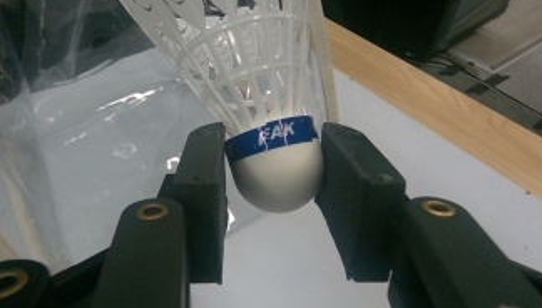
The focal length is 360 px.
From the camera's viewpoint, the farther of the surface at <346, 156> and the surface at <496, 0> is the surface at <496, 0>.
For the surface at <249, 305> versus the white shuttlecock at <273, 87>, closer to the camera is the white shuttlecock at <273, 87>.
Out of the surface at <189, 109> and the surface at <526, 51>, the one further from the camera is the surface at <526, 51>.
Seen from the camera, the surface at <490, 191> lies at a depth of 315 mm.
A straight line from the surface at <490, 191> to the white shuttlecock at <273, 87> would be 288 mm long.
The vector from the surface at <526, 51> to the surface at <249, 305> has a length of 1980 mm.
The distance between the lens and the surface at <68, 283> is 62 mm.
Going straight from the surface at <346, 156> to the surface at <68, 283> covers 65 mm.
